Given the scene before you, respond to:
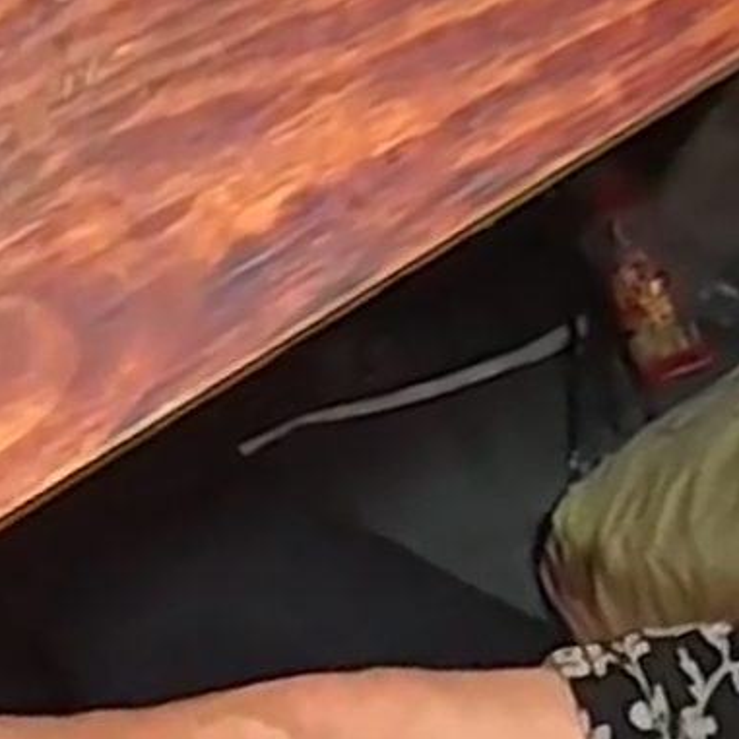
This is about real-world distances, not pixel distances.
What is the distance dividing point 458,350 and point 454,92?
79.6cm

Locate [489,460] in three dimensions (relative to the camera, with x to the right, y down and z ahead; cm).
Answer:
(9.3, 7.2, 122.3)

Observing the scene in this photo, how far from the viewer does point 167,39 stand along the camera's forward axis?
1.345ft

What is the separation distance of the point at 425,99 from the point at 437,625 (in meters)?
0.29

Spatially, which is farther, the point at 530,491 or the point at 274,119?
the point at 530,491

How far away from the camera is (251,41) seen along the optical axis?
412mm

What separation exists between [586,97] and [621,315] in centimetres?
80.2

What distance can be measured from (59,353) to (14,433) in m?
0.02

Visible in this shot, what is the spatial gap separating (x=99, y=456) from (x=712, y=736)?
0.15 m

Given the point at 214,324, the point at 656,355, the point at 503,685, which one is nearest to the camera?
the point at 503,685

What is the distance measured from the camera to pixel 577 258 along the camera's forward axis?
1210 millimetres

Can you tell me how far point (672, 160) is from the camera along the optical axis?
1.22 meters

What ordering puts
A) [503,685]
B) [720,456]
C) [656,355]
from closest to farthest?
1. [503,685]
2. [720,456]
3. [656,355]

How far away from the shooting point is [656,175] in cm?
122.4

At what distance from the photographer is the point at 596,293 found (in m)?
1.21

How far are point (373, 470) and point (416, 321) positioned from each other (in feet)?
0.39

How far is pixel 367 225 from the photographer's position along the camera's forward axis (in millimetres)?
400

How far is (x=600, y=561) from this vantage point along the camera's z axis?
1.07m

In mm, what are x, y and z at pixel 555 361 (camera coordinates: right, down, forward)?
(142, -5, 1218)

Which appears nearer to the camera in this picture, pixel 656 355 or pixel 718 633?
pixel 718 633

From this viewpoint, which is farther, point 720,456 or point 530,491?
point 530,491

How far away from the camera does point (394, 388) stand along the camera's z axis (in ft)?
3.93

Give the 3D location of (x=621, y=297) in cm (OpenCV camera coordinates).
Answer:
(19.1, -5.4, 121.2)
